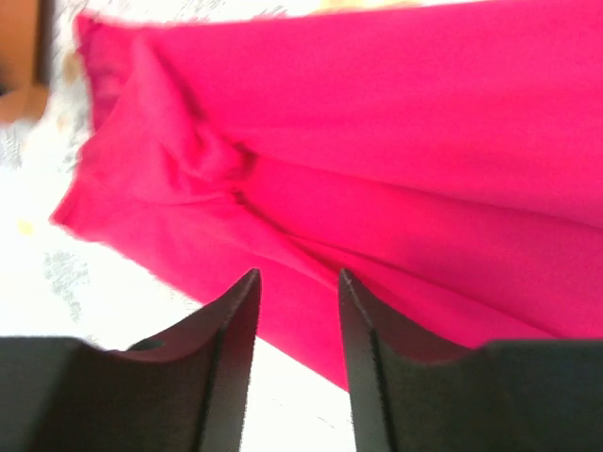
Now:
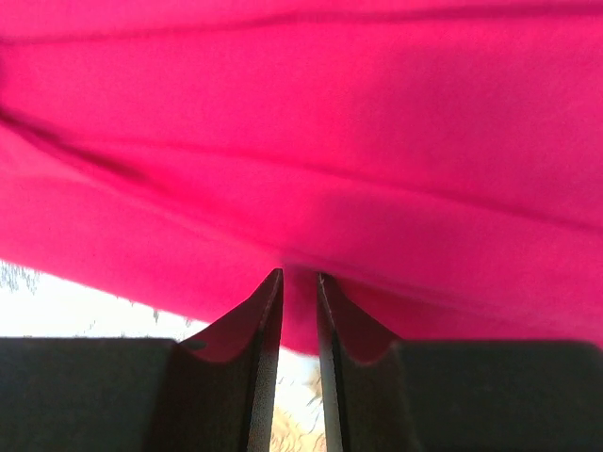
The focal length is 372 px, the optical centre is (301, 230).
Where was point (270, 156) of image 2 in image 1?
[485, 299]
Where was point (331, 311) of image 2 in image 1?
on the gripper
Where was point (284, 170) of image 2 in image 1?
[495, 313]
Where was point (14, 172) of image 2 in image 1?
[246, 249]
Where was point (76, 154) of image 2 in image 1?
[304, 249]
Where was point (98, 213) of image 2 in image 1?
[309, 297]
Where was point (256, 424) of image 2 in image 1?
on the gripper
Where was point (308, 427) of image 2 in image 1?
out of view
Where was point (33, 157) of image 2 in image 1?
[269, 244]
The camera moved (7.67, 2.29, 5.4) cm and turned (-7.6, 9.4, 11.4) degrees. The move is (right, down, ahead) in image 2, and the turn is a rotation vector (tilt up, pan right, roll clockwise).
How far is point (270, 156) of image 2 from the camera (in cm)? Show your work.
In image 1: (485, 299)
Lens distortion: small
With the camera's turn undone = (485, 299) rotated by (7.6, -9.4, -11.4) degrees = (417, 217)
Parallax in x = 417 - 270 = 147 px
Pixels from centre = 417 - 301 = 116 px
Depth = (focal length * move right - pixels from centre * move ahead) / parallax = (372 * 7.67 - 116 * 5.4) / 147 = (2853.24 - 626.4) / 147 = 2226.84 / 147 = 15.1 cm
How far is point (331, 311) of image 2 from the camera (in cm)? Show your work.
In image 1: it moves with the camera, so can't triangulate
Depth by eye: about 10.0 cm
